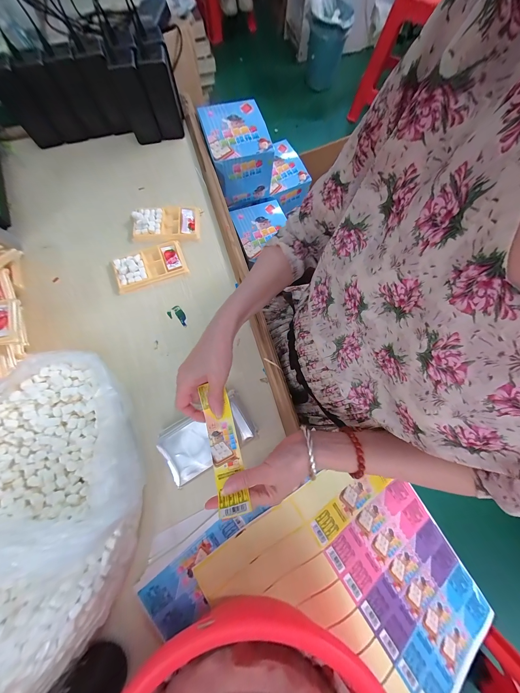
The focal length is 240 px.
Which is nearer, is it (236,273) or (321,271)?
(321,271)

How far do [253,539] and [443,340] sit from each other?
378mm

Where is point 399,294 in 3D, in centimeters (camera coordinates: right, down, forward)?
(12.1, -4.5, 20.6)

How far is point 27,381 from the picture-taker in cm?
36.0

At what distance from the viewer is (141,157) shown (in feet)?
1.823

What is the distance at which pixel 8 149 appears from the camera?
0.535 m

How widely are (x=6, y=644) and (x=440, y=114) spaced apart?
60.7cm

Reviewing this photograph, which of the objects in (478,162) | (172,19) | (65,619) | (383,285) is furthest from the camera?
(172,19)

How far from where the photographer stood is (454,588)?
0.368 m

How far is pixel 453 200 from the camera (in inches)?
5.96

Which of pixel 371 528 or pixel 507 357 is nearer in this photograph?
pixel 507 357

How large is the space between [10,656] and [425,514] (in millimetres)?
548

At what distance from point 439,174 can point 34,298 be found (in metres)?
0.627

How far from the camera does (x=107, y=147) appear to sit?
54.7cm

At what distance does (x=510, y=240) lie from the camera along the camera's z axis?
12.5 cm

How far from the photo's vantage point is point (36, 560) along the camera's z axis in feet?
0.852

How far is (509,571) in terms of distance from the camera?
3.160ft

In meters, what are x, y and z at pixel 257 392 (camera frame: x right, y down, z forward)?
(-0.005, 0.082, 0.423)

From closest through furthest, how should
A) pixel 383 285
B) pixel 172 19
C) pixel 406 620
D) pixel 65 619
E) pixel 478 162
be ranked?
pixel 478 162
pixel 383 285
pixel 65 619
pixel 406 620
pixel 172 19

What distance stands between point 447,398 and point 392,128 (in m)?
0.213

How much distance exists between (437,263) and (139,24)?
922 millimetres

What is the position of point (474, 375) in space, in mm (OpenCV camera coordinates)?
(147, 20, 162)

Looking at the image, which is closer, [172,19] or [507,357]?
[507,357]
